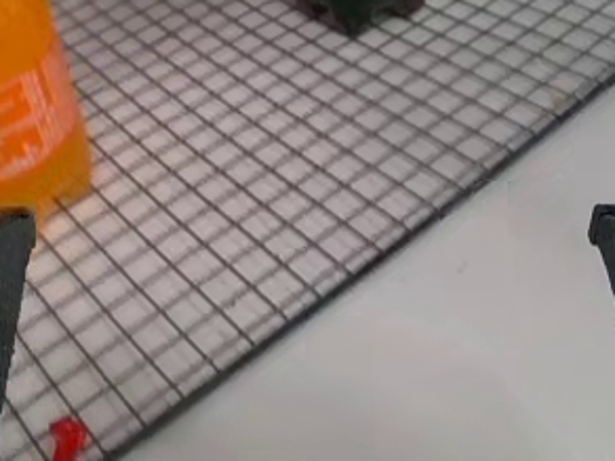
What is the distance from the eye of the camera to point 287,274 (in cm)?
26.1

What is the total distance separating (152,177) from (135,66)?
72mm

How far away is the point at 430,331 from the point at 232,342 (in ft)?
0.186

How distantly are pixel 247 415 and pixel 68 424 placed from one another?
50 mm

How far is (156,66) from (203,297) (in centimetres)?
12.9

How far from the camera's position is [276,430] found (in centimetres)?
22.5

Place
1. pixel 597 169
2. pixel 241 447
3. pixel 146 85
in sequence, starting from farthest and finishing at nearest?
pixel 146 85 → pixel 597 169 → pixel 241 447

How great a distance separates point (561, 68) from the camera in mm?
318

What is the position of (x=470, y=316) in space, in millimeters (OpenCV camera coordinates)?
(46, 24, 244)

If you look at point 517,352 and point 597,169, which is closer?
point 517,352

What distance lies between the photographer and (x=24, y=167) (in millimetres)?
255

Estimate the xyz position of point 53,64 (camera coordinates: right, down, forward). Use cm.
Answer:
(-7.9, -5.2, 25.1)

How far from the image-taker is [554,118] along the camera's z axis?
29.9 centimetres

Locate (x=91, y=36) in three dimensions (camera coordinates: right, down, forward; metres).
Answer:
(-0.097, -0.087, 0.362)

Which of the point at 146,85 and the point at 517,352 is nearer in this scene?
the point at 517,352

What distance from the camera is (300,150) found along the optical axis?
11.77 inches

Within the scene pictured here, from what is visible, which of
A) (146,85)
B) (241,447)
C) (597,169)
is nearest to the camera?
(241,447)

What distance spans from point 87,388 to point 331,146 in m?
0.121

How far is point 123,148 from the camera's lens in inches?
12.20

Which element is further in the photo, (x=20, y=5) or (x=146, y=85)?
(x=146, y=85)

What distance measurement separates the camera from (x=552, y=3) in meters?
0.348

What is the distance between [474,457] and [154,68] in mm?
207

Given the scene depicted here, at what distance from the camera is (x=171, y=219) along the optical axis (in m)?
0.282
